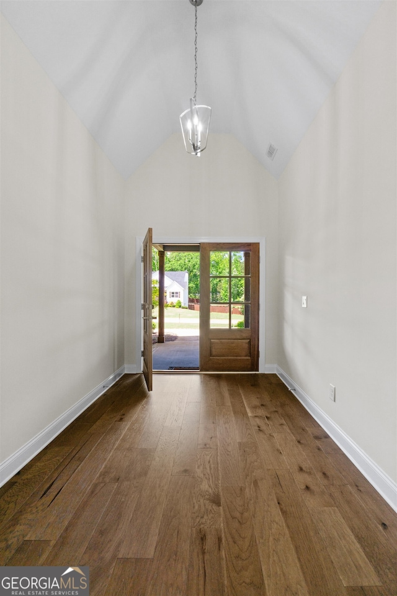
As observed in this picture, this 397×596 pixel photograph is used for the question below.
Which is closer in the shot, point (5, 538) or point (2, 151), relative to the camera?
point (5, 538)

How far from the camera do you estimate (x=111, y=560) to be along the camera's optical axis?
1396mm

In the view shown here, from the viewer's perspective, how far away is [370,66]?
2.06m

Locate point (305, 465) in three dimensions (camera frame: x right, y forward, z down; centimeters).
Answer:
(72, 218, 113)

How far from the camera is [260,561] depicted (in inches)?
55.0

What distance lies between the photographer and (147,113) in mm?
3850

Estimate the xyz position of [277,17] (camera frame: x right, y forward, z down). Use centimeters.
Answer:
(60, 246, -213)

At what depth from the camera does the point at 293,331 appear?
3.84 m

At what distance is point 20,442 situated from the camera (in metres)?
2.15

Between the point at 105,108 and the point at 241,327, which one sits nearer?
the point at 105,108

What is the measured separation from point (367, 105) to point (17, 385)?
292 centimetres

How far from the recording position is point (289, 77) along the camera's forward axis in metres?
2.90

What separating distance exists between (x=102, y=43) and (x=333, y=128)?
6.52 ft

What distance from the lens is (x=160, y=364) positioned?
5.80 metres

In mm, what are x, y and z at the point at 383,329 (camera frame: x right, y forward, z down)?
(1092, 1909, 188)

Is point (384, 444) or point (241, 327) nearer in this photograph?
point (384, 444)

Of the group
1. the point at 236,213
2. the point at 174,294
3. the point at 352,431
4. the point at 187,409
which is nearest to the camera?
the point at 352,431

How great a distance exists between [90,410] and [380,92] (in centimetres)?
345

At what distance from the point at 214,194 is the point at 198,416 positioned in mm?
3083

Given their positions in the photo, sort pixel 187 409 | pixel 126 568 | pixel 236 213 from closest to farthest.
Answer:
pixel 126 568
pixel 187 409
pixel 236 213

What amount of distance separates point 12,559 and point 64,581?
0.27 metres

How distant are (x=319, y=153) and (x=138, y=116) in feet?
6.97

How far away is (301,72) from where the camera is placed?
2.75 m
